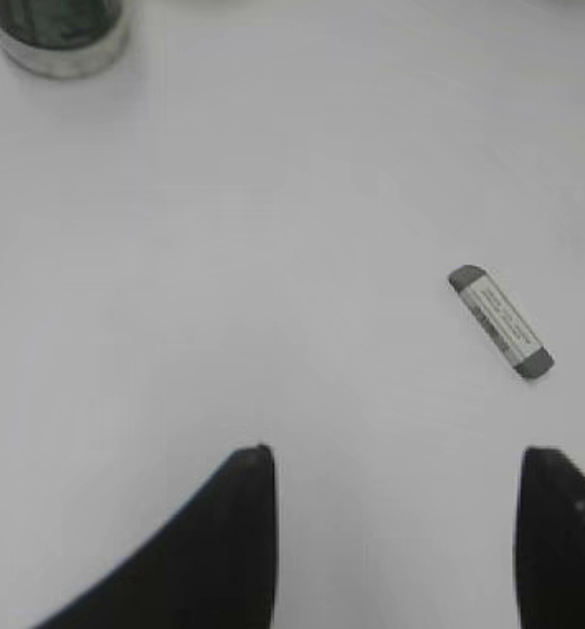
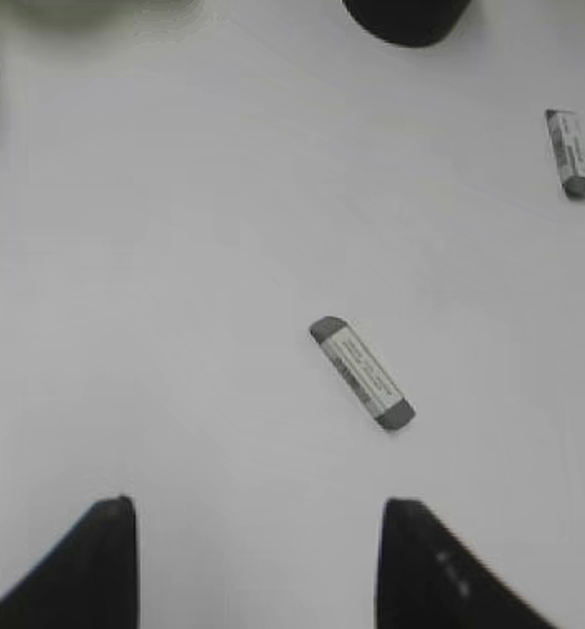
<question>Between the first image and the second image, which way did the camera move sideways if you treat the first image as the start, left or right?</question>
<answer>right</answer>
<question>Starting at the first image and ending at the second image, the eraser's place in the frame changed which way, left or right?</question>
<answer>left</answer>
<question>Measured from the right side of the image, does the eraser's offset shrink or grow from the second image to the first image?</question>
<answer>shrink</answer>
